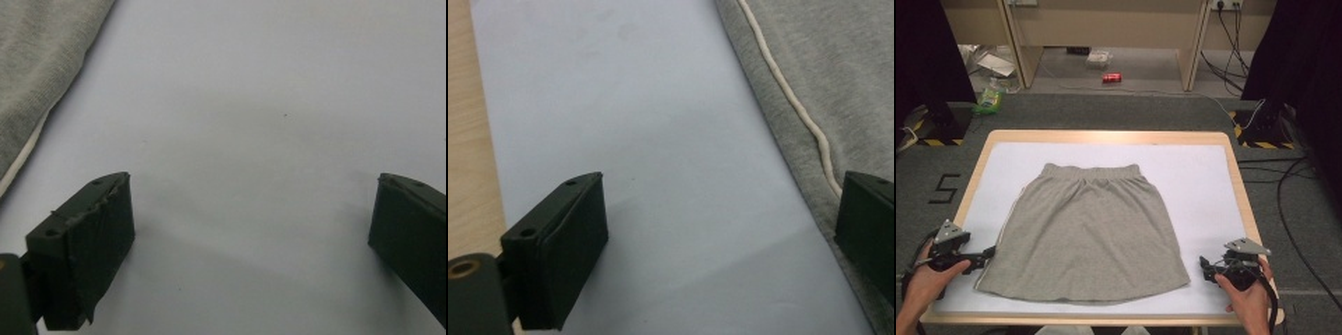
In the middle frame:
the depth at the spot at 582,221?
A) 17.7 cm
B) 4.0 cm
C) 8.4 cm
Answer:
C)
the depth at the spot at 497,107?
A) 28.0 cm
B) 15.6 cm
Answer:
B)
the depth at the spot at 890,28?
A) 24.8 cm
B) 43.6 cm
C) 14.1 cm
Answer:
C)
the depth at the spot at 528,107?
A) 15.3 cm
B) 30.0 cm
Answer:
A)
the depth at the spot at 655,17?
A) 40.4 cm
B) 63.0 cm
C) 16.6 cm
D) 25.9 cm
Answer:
C)
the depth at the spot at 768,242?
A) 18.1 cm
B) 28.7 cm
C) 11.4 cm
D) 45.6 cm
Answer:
C)
